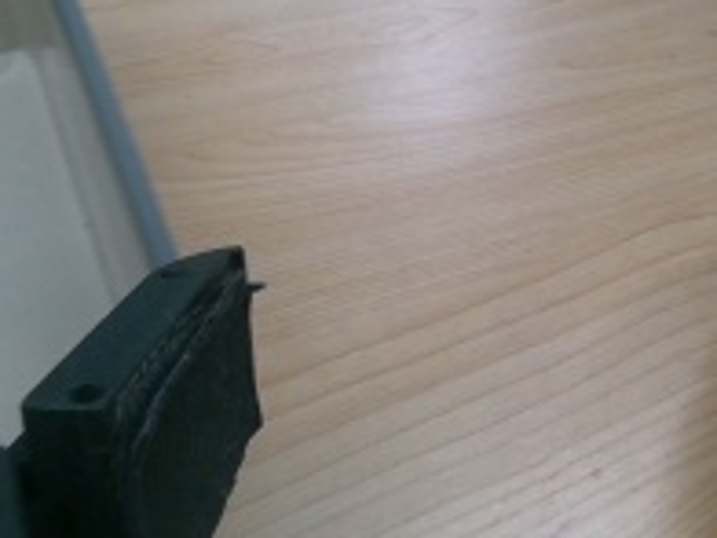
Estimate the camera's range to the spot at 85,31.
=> 19.2 cm
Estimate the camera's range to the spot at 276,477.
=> 22.0 cm
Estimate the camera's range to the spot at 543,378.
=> 24.4 cm
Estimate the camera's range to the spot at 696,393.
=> 24.4 cm
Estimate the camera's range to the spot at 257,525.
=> 21.1 cm
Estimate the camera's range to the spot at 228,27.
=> 35.0 cm
